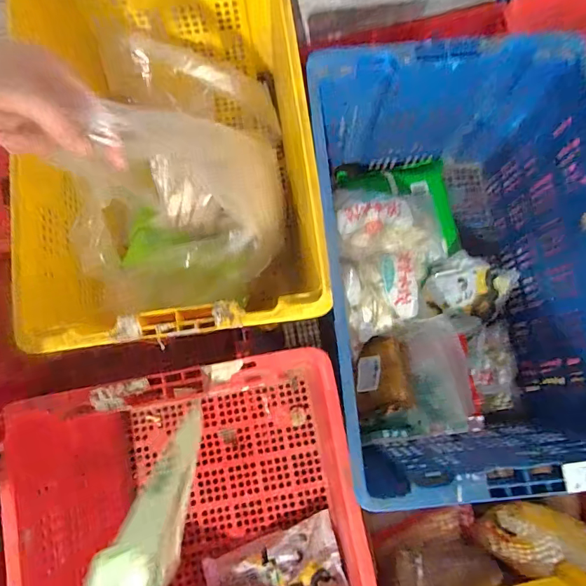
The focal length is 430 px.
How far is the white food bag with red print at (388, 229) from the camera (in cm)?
72.3
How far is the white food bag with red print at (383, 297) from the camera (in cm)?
70.5
